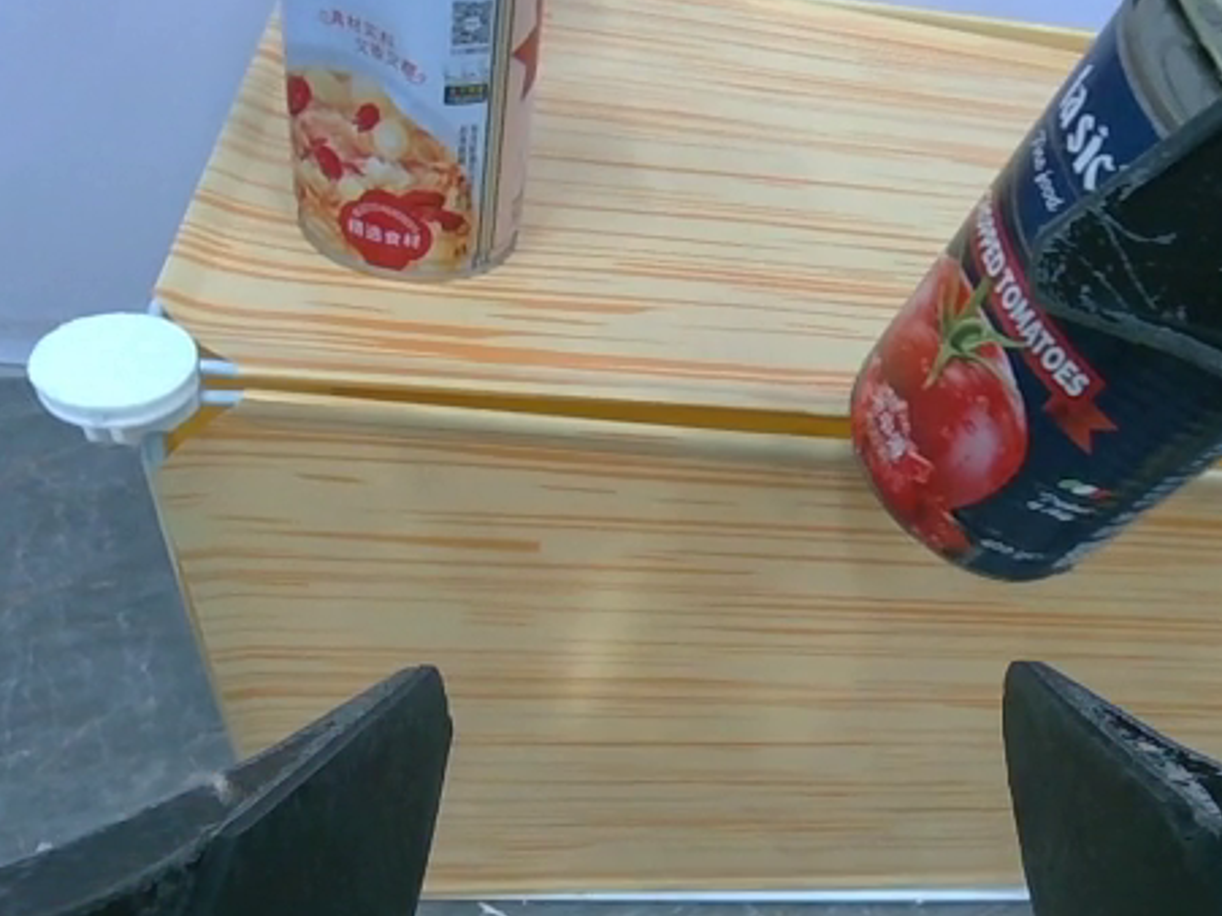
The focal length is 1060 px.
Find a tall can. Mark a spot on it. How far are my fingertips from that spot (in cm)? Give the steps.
Where the fingertips would meet: at (720, 688), depth ≈ 14.9 cm
Tall can: at (410, 4), depth ≈ 24.5 cm
Ahead = object depth - fingertip depth = 24.5 - 14.9 = 9.6 cm
Right of the fingertips ≈ -7.4 cm
Down from the fingertips ≈ -14.7 cm
Distance = √(ahead² + right² + down²) = √(9.6² + (-7.4)² + (-14.7)²) = 19.1 cm
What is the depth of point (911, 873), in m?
0.52
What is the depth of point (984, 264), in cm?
20.2
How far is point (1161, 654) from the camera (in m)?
0.38
